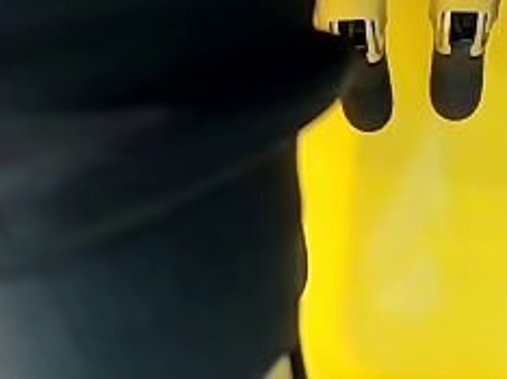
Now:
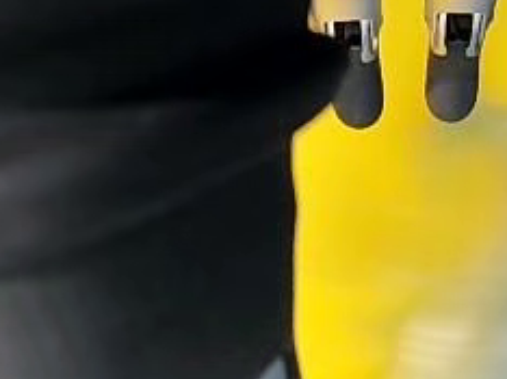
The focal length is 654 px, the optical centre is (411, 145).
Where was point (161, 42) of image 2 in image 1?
on the gripper
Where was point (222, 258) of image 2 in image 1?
on the gripper
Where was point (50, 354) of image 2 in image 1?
on the gripper
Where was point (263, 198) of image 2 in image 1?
on the gripper
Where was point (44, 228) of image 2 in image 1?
on the gripper
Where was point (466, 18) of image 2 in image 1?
on the gripper
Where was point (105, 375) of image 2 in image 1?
on the gripper
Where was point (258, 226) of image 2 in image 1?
on the gripper
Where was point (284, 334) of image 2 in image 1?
on the gripper
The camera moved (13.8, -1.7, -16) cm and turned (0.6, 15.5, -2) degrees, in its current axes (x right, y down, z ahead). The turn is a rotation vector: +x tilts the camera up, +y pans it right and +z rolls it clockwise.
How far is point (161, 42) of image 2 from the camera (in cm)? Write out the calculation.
In image 1: it moves with the camera, so can't triangulate
Estimated depth ~ 4.7 cm
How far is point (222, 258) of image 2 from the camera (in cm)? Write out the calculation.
In image 1: it moves with the camera, so can't triangulate
Estimated depth ~ 5.8 cm
